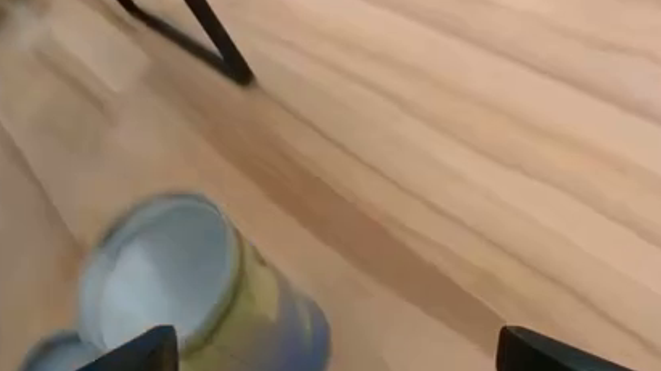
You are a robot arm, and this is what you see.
sideways offset of the can at (177, 273) from fingertips (meters; count right as positive) ... -0.05
TCP to the can at (177, 273) along tool axis (meters) ... 0.07
